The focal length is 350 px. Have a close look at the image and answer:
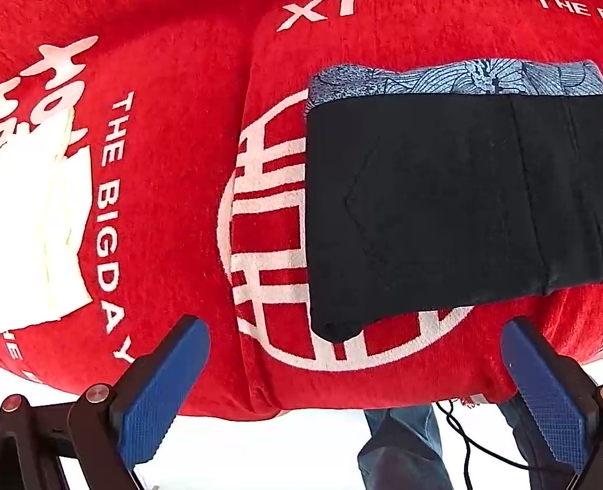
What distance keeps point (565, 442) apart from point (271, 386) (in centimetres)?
31.8

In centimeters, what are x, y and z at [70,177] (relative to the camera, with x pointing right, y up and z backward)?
(-30.0, 7.6, -37.8)

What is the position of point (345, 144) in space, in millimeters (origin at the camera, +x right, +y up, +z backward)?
(30, 71, -242)

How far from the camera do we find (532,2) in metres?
0.301

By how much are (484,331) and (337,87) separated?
23.8 cm

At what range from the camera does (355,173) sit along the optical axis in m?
0.241

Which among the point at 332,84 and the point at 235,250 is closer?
the point at 332,84

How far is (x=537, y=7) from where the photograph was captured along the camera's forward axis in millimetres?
298

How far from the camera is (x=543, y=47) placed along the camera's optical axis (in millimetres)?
286

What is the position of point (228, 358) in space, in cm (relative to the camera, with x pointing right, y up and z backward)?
(-7.5, -11.3, -33.7)

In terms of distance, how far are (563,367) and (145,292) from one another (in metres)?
0.358

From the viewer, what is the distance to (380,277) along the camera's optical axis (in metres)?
0.235

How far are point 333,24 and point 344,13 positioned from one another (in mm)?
22

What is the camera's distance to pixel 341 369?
1.037ft

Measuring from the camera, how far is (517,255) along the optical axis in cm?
21.4

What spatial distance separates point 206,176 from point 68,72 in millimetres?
363

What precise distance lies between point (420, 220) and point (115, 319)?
1.067 ft

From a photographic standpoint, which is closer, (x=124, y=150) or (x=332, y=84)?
(x=332, y=84)

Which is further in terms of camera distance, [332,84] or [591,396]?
[332,84]

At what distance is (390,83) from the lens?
9.12 inches

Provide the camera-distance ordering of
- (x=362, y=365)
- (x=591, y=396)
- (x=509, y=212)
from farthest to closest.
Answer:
(x=362, y=365) > (x=509, y=212) > (x=591, y=396)

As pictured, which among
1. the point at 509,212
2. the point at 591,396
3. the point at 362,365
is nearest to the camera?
the point at 591,396

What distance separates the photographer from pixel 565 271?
0.203 m
